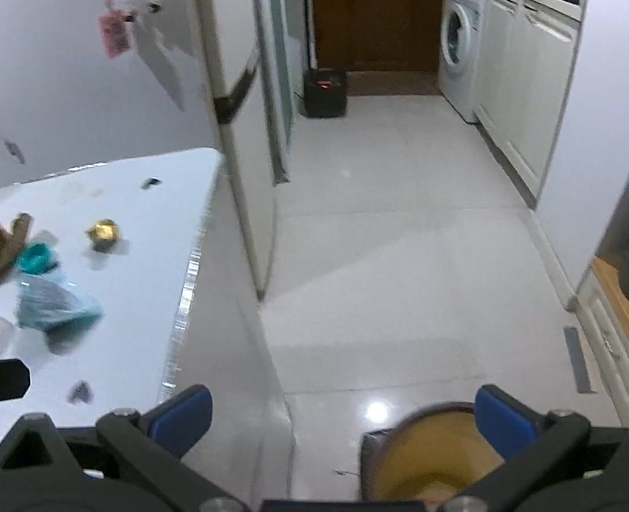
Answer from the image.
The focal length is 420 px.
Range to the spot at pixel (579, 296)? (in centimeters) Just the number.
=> 118.5
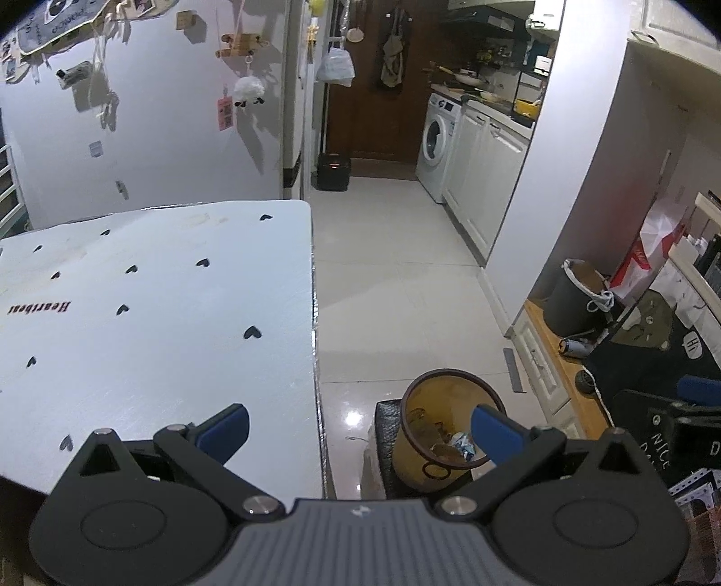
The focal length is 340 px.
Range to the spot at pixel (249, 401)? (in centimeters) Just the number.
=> 40.4
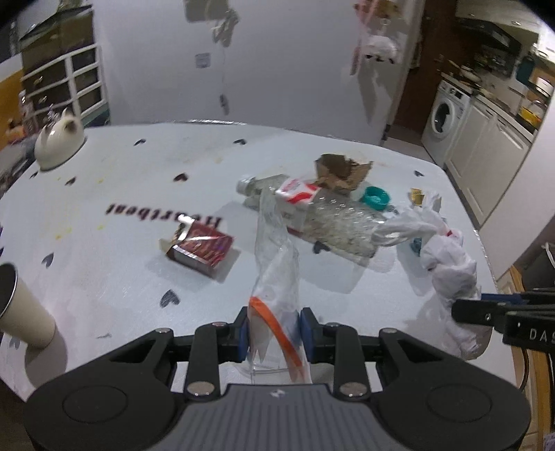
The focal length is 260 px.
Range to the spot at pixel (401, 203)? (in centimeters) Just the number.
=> 45.4
